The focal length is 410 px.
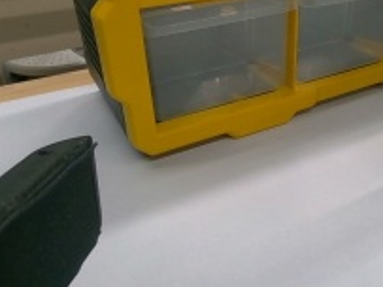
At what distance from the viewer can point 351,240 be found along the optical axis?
0.716 feet

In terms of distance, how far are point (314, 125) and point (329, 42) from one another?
0.237 feet

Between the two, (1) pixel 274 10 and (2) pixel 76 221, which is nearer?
(2) pixel 76 221

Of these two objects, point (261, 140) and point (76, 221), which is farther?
point (261, 140)

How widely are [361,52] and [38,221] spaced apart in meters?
0.341

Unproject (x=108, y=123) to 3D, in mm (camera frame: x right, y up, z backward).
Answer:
(-68, 17, -354)

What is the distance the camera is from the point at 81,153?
91 mm

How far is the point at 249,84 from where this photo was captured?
31.3 centimetres

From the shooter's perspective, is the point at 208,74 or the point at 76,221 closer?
the point at 76,221

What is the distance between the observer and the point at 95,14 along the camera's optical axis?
0.782 feet

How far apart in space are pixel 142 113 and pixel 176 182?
50mm

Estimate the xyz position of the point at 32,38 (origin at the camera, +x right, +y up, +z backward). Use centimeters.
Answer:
(-49.7, 33.5, -135.5)

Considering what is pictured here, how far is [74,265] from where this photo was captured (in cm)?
8.8

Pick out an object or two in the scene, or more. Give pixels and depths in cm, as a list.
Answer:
- organizer (117,21): 23.8 cm

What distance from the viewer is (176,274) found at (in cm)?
21.3

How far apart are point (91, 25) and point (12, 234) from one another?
0.864ft

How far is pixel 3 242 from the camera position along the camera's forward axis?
2.64 inches

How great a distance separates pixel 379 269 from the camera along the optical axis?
7.89 inches
